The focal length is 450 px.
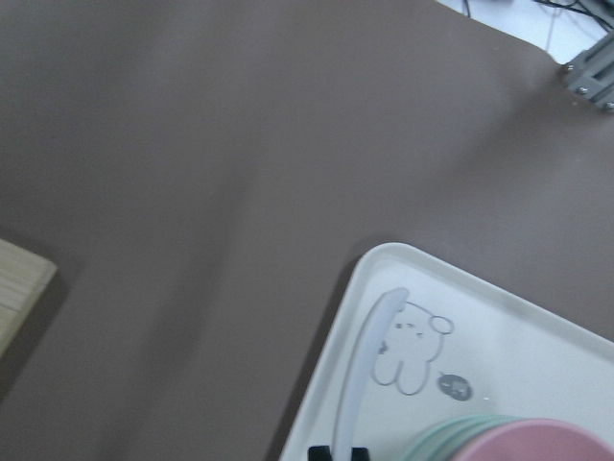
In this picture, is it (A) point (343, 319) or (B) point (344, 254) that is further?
(B) point (344, 254)

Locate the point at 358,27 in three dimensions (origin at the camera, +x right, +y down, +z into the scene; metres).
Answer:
(0.045, -0.181, 0.392)

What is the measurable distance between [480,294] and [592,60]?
245 mm

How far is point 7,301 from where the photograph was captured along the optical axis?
0.855 ft

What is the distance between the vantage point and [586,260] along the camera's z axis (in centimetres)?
37.7

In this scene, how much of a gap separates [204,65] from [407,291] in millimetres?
230

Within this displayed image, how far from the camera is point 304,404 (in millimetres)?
282

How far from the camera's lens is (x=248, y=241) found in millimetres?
312

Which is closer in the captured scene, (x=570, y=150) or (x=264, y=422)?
(x=264, y=422)

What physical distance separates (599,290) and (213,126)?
0.340m

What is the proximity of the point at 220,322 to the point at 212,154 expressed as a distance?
12.1 cm

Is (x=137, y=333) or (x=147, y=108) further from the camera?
(x=147, y=108)

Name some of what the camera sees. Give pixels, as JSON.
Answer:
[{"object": "spoon", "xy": [369, 365]}]

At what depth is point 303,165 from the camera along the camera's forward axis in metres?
0.340

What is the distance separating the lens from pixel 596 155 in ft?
1.364

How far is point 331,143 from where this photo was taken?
1.153ft

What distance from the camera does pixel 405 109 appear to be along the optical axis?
0.379 meters

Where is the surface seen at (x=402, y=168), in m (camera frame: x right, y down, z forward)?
(0.077, -0.052, 0.361)
